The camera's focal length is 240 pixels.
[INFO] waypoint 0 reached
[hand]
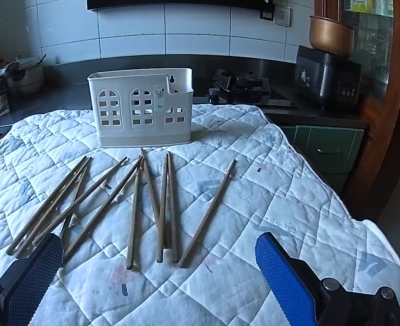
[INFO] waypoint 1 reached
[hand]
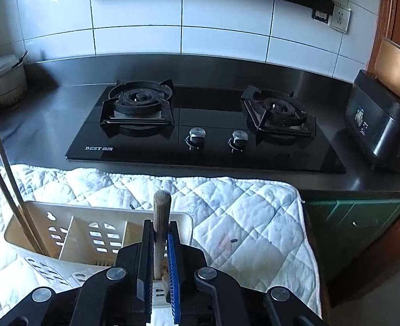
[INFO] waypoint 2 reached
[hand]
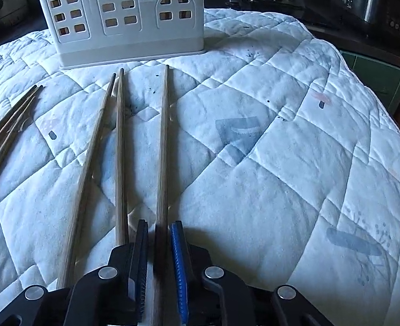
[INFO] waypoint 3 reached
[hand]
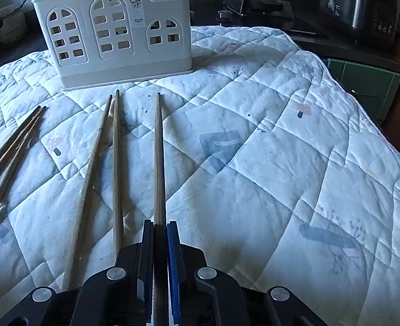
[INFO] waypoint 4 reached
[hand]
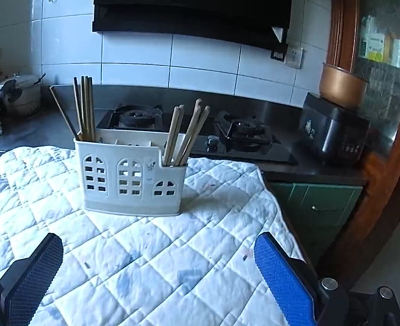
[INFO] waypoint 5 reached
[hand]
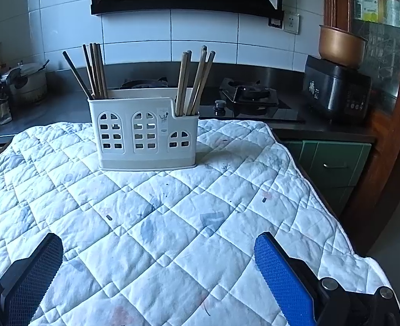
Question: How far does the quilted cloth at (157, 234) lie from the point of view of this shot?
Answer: 31.6cm

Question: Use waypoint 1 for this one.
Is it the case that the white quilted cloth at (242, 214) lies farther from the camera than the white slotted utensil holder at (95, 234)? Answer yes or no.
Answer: Yes

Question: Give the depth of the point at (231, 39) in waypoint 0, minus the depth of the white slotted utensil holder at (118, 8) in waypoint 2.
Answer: 89.8cm

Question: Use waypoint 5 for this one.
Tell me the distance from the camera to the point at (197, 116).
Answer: 41.9cm

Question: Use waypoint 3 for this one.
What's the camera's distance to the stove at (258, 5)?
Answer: 65.2cm

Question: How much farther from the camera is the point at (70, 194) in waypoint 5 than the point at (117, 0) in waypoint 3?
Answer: 15.5cm

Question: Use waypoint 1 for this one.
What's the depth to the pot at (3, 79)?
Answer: 59.4cm

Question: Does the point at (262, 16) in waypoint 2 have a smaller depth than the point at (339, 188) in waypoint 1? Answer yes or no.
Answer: Yes

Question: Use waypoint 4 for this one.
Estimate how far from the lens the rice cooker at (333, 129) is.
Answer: 80.9cm

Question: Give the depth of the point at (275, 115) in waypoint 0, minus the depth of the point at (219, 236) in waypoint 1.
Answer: 39.0cm

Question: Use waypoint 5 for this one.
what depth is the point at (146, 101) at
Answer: 37.5cm

